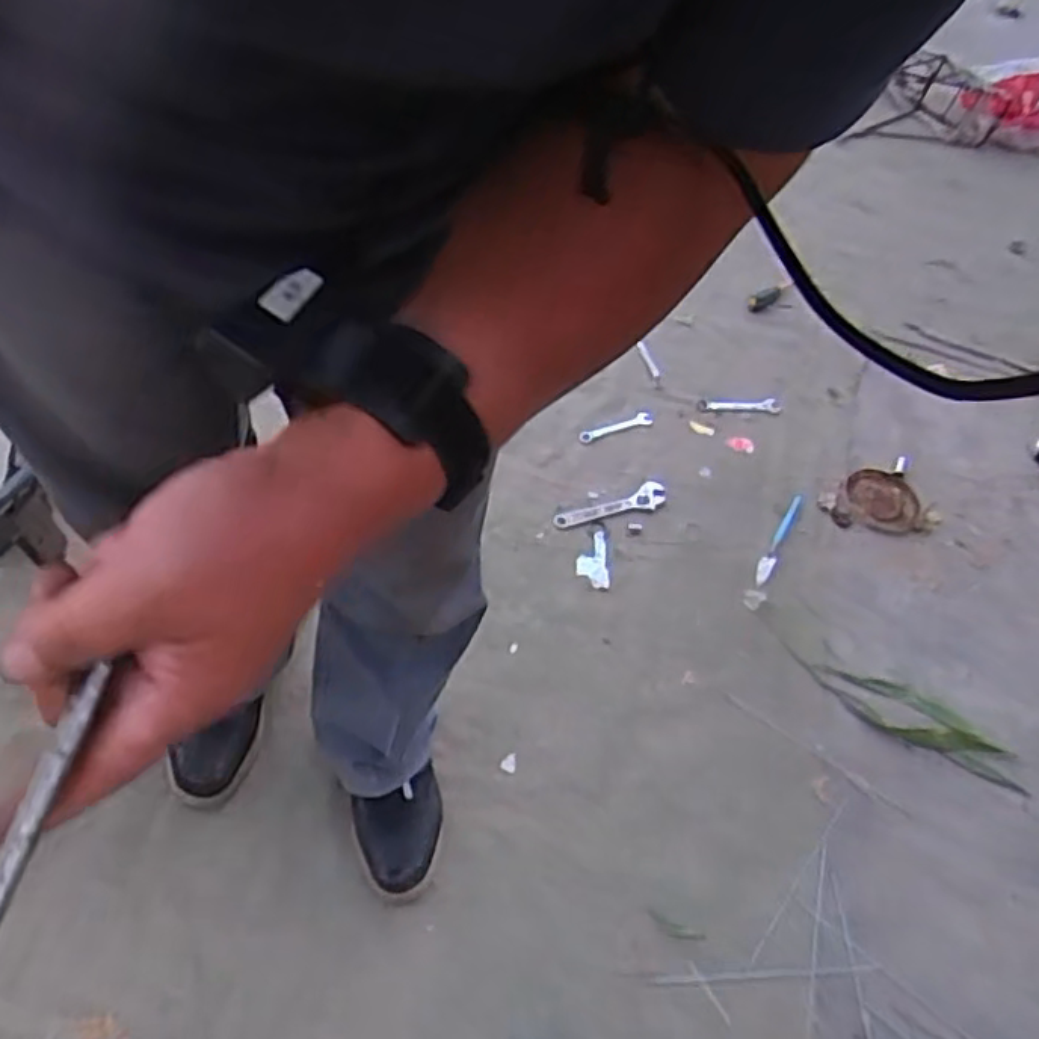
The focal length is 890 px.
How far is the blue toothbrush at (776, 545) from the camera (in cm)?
139.0
